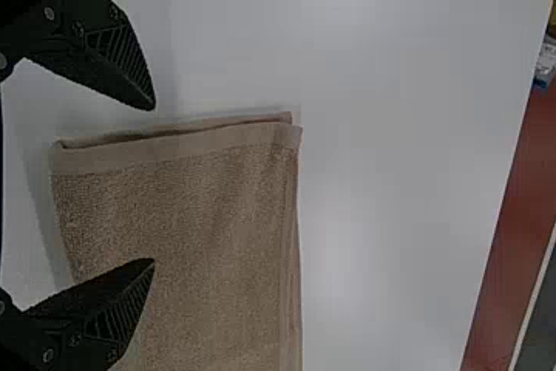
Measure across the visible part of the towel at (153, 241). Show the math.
True size ~ 17.2 cm
Edge pixels: (62, 241), (297, 241)
Size in pixels = 297 - 62 = 235 px
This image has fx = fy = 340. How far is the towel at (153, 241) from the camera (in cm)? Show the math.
Distance from the camera = focal length * true size / size in pixels = 340 * 17.2 / 235 = 24.9 cm
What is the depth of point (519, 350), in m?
2.876
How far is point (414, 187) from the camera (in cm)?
34.9
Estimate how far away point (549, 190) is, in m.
2.270
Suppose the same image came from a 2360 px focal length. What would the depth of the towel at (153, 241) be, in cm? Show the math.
Distance from the camera = focal length * true size / size in pixels = 2360 * 17.2 / 235 = 172.7 cm
